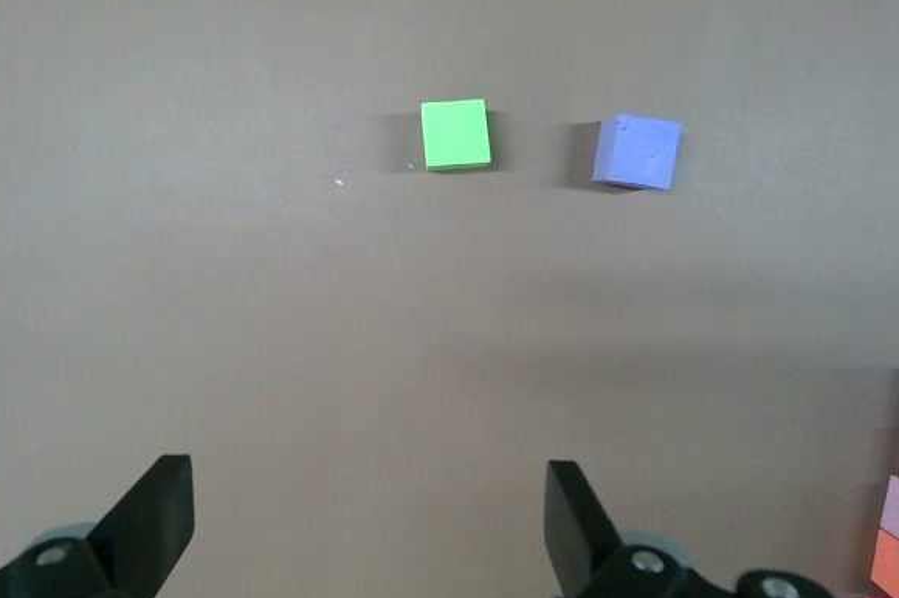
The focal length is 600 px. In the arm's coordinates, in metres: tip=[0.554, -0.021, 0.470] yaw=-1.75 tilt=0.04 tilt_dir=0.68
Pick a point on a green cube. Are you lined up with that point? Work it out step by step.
Green cube: at (456, 135)
Spot straight below the gripper: (414, 295)
Offset right in the image ≈ 0.045 m
Offset up in the image ≈ 0.157 m
Image right, in the arm's axes = (cos(yaw), sin(yaw)) = (cos(-1.75), sin(-1.75)) = (-0.178, -0.984)
Image up, in the arm's axes = (-sin(yaw), cos(yaw)) = (0.984, -0.178)
Move = offset right · image right + offset up · image up = 0.045 · (-0.178, -0.984) + 0.157 · (0.984, -0.178) = (0.146, -0.072) m
New position = tip + move = (0.554, -0.021) + (0.146, -0.072) = (0.700, -0.093) m
Distance to move = √(0.146² + (-0.072)²) = 0.163 m
Lined up (within 0.02 m)? 0.163 ≥ 0.02, so no
